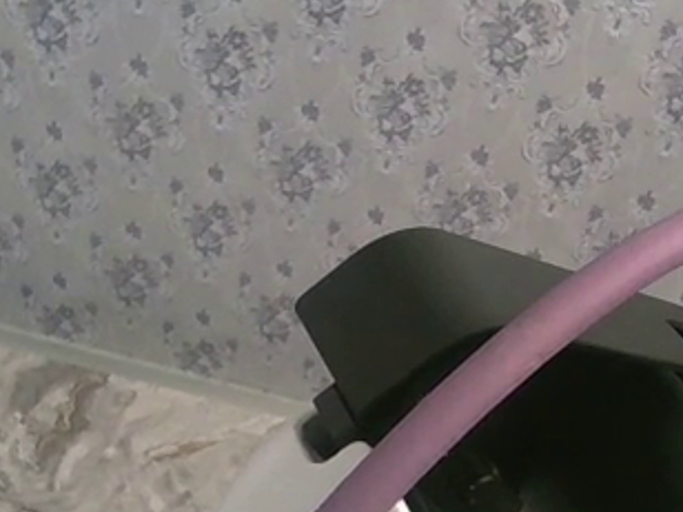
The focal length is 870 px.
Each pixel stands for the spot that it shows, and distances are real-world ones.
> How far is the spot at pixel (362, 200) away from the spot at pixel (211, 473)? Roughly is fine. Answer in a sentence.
The actual distance between the spot at pixel (362, 200) and the spot at pixel (211, 473) is close to 21 centimeters.
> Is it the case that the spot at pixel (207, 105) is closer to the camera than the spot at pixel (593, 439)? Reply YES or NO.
NO
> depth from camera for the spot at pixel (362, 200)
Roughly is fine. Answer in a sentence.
From where the picture was taken, the spot at pixel (362, 200) is about 61 centimeters away.
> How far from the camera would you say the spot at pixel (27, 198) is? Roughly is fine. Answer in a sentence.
The spot at pixel (27, 198) lies at roughly 67 centimeters from the camera.
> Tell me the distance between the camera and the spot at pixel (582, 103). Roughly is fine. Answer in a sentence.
Judging by eye, the spot at pixel (582, 103) is 55 centimeters from the camera.
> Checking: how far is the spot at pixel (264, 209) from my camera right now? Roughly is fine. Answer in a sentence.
The distance between the lens and the spot at pixel (264, 209) is 63 centimeters.
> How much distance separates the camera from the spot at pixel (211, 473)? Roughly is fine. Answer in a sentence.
The estimated depth of the spot at pixel (211, 473) from the camera is 59 centimeters.
